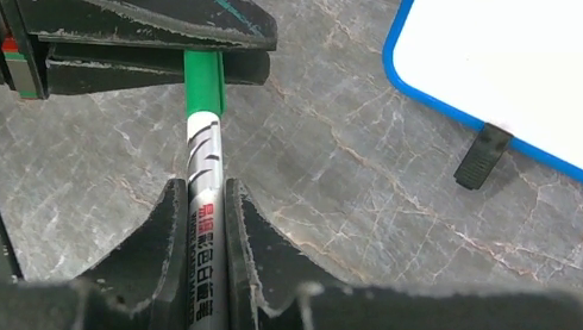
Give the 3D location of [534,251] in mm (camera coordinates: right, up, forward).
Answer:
(114, -40, 265)

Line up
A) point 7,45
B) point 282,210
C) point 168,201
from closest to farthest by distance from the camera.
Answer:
point 168,201 < point 7,45 < point 282,210

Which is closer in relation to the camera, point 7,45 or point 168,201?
point 168,201

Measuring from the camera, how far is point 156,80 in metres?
0.177

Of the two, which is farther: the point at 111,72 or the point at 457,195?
the point at 457,195

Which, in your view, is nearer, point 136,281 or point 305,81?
point 136,281

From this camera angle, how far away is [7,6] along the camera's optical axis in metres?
0.138

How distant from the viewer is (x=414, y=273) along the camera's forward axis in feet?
0.883

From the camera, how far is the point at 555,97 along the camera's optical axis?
0.798 ft

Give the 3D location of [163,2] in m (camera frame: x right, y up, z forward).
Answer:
(-0.042, 0.053, 0.161)

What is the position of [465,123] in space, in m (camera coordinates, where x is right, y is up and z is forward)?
(0.085, 0.021, 0.268)

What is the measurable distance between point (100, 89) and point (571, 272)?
0.227 m

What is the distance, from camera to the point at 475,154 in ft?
0.834

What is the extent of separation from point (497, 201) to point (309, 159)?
9.6 centimetres

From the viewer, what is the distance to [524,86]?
0.248 meters

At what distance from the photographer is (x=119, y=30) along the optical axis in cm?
15.1

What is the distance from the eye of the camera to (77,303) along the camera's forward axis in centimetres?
3.1

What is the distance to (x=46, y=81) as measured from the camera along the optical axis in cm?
17.5

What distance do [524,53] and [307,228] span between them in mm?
133

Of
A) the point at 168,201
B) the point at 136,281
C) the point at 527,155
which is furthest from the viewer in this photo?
the point at 527,155

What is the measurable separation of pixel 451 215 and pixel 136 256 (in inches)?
8.59

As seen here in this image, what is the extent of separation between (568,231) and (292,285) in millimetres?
230

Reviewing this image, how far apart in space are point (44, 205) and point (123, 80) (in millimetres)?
173
